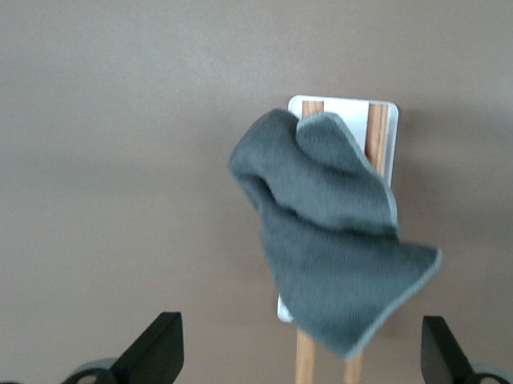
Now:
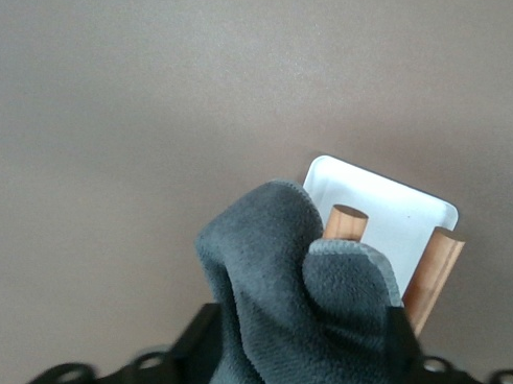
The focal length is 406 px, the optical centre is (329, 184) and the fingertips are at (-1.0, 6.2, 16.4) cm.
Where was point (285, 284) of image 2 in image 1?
[288, 148]
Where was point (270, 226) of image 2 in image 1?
[271, 128]
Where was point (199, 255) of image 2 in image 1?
[231, 172]
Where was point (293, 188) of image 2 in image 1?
[279, 109]
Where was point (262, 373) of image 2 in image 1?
[290, 202]
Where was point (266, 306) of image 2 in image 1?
[282, 164]
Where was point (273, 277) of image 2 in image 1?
[280, 148]
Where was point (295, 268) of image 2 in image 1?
[291, 141]
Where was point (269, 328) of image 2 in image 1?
[286, 174]
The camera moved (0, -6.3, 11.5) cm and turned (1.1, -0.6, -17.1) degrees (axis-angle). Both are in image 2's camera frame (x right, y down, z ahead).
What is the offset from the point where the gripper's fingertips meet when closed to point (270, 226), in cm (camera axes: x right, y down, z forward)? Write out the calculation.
Match in image 1: (271, 128)
Lens distortion: small
Corrected for the turn = (271, 128) rotated by (-1.1, 0.6, 17.1) degrees = (293, 122)
Parallax in y = 122 − 226 = -104 px
Pixels from centre = 122 − 184 = -62 px
Depth = (focal length × move down − pixels from centre × move ahead) ÷ parallax = (406 × (-6.3) − (-62) × 11.5) ÷ (-104) = (-2557.8 − (-713)) ÷ (-104) = -1844.8 ÷ (-104) = 17.7 cm
Right of the camera = (x − centre x) × depth ÷ focal length = (270 − 329) × 17.7 ÷ 406 = -2.6 cm
Down from the camera = (y − centre y) × depth ÷ focal length = (226 − 184) × 17.7 ÷ 406 = 1.8 cm
From the fingertips = (right, down, depth) − fingertips = (-2.6, 1.8, 17.7) − (-1.0, 6.2, 16.4) = (-1.6, -4.4, 1.3) cm
Would the fingertips close on that exact spot? no
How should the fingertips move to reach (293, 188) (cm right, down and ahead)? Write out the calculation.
Match in image 1: (279, 109)
Lens distortion: small
Corrected for the turn = (279, 109) rotated by (-1.1, 0.6, 17.1) degrees = (306, 106)
Parallax in y = 106 − 188 = -82 px
Pixels from centre = 106 − 184 = -78 px
Depth = (focal length × move down − pixels from centre × move ahead) ÷ parallax = (406 × (-6.3) − (-78) × 11.5) ÷ (-82) = (-2557.8 − (-897)) ÷ (-82) = -1660.8 ÷ (-82) = 20.3 cm
Right of the camera = (x − centre x) × depth ÷ focal length = (293 − 329) × 20.3 ÷ 406 = -1.8 cm
Down from the camera = (y − centre y) × depth ÷ focal length = (188 − 184) × 20.3 ÷ 406 = 0.2 cm
From the fingertips = (right, down, depth) − fingertips = (-1.8, 0.2, 20.3) − (-1.0, 6.2, 16.4) = (-0.8, -6.0, 3.9) cm
Would the fingertips close on that exact spot? no
